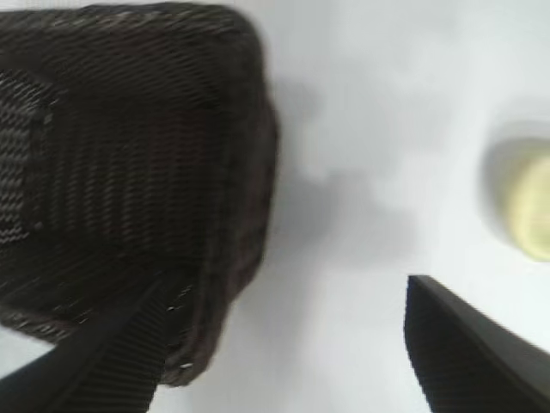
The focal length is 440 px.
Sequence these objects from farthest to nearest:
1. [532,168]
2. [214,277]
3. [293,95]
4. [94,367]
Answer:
[293,95], [532,168], [214,277], [94,367]

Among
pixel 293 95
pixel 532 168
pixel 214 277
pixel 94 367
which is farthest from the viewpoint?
pixel 293 95

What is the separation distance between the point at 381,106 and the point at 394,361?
0.171m

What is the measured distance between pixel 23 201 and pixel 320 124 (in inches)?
10.86

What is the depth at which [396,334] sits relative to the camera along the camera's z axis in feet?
0.933

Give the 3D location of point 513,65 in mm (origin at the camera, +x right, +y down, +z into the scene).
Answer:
(150, -83, 283)

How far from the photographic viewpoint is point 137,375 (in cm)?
9.9

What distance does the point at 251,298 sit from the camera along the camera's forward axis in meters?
0.323

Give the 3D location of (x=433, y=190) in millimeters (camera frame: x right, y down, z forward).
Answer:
(102, -4, 289)

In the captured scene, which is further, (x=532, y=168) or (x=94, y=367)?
(x=532, y=168)

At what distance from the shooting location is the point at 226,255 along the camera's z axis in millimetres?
206

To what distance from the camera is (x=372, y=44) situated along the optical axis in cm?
31.9

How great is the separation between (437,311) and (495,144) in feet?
0.707

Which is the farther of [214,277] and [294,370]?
[294,370]

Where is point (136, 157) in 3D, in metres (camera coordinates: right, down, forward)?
(-0.119, -0.033, 0.370)

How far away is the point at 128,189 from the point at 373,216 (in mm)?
202

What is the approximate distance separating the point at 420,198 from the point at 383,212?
0.026 m

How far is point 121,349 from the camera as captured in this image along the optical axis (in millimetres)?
91

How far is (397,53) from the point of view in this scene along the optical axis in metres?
0.311

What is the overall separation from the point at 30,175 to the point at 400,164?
32.4cm

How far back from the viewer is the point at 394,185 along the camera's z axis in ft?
0.978

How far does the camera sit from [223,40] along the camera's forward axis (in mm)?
222

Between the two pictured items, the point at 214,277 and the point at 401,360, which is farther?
the point at 401,360
